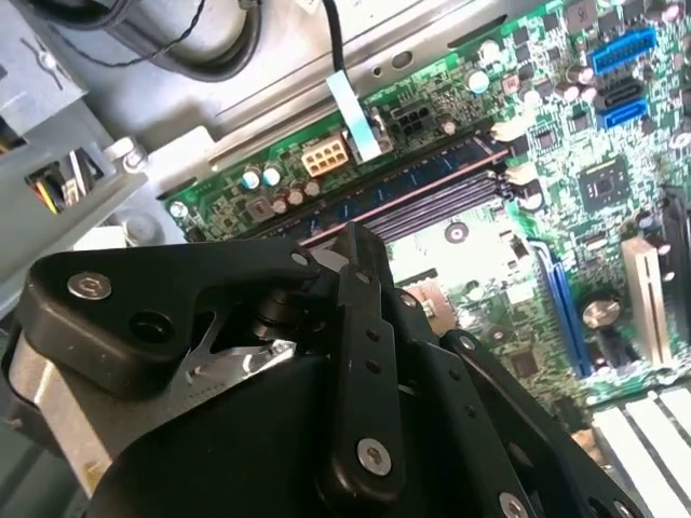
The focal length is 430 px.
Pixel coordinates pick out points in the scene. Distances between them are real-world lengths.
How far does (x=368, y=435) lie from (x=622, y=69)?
188 millimetres

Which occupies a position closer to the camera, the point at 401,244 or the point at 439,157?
the point at 439,157

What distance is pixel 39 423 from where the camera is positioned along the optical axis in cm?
7.1

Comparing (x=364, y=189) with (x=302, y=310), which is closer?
(x=302, y=310)

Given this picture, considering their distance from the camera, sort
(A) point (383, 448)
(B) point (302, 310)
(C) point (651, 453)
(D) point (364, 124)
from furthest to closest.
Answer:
1. (C) point (651, 453)
2. (D) point (364, 124)
3. (B) point (302, 310)
4. (A) point (383, 448)

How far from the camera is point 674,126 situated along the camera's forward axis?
18.7cm

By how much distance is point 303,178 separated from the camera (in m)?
0.199

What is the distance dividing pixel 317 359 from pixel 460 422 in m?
0.030

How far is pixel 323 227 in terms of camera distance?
180mm

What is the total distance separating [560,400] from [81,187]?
301mm

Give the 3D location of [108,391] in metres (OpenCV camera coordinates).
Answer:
(-0.037, 0.021, 0.065)

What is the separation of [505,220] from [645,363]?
14.2 centimetres

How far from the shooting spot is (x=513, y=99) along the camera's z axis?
0.597 feet

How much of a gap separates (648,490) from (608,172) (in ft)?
0.582

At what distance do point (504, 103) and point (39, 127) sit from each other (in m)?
0.186

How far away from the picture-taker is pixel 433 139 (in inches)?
7.51

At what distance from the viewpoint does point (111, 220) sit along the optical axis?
0.725ft

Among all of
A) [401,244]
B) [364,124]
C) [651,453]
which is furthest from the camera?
[651,453]

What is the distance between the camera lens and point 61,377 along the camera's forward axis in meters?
0.064

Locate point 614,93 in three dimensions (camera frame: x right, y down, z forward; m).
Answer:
(0.110, -0.067, 0.172)

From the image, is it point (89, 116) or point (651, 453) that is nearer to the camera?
point (89, 116)

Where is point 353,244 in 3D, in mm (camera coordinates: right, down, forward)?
(3, -5, 140)

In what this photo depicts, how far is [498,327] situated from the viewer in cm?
24.7
